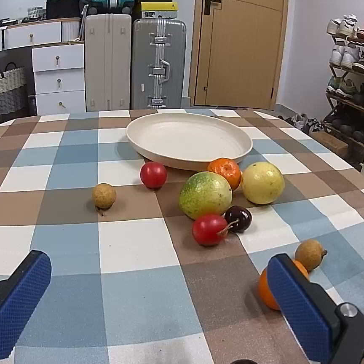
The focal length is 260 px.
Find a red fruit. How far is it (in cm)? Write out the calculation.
Location: (153, 175)
Opposite edges: (142, 166), (163, 184)
Span in pixels = √((163 − 142)² + (184 − 166)²) = 28 px
True span ≈ 3.1 cm
Distance from the camera = focal length × true span ÷ span in pixels = 260 × 3.1 ÷ 28 = 28.8 cm
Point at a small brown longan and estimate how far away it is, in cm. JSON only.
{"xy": [311, 253], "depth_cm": 18.8}
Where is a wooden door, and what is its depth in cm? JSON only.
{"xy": [243, 11], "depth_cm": 187.0}
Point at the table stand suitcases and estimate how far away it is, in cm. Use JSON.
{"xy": [159, 62], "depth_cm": 153.9}
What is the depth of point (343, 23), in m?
1.106
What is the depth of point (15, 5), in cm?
145.8
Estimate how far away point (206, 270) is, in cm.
20.3
